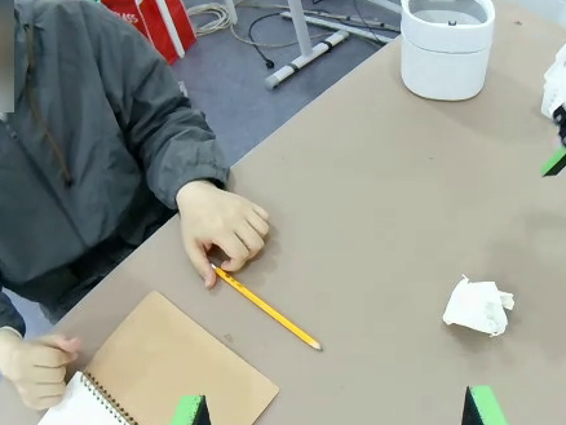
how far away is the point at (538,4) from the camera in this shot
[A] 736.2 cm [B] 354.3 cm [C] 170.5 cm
[C] 170.5 cm
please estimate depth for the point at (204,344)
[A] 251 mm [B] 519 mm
[B] 519 mm
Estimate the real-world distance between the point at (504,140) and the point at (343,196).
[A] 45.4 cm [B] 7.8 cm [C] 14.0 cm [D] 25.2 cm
[D] 25.2 cm
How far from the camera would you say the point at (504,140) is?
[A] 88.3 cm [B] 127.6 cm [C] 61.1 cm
[C] 61.1 cm
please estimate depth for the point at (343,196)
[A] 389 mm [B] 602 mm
[B] 602 mm
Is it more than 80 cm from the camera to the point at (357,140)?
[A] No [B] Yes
[A] No
